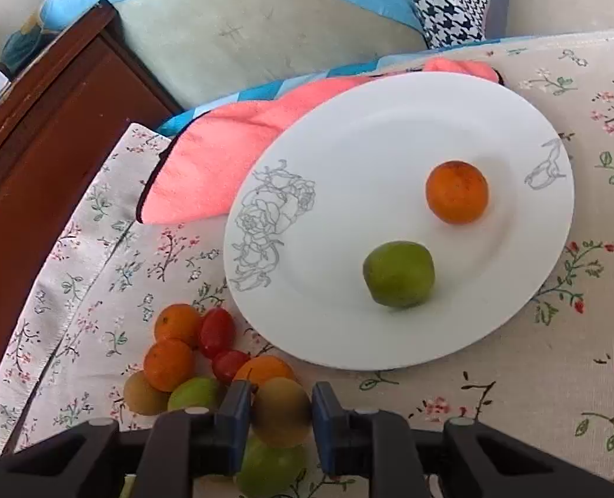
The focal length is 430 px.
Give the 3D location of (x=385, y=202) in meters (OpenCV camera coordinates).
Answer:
(0.045, -0.027, 0.248)

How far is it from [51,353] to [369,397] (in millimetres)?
308

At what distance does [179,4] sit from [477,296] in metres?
0.41

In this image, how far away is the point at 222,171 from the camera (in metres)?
0.33

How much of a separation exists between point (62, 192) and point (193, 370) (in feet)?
0.96

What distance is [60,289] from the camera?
375mm

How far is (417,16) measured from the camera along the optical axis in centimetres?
36.4

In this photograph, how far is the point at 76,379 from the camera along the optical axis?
1.000 ft

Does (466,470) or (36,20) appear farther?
(36,20)

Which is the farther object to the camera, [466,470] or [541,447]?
[541,447]

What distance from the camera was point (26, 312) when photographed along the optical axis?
353 mm

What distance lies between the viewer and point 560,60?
10.19 inches

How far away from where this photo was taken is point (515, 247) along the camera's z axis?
188 mm

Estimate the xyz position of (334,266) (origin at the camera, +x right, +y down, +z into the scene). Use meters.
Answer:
(0.015, 0.009, 0.239)

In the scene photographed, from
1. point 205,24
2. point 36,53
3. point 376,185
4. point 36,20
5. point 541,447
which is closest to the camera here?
point 541,447

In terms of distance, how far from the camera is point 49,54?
36.5 cm

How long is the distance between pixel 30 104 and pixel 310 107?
0.28 metres

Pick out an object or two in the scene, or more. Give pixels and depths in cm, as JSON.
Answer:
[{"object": "brown fruit", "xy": [280, 413], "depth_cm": 12.7}, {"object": "plate", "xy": [313, 271], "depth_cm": 24.3}]
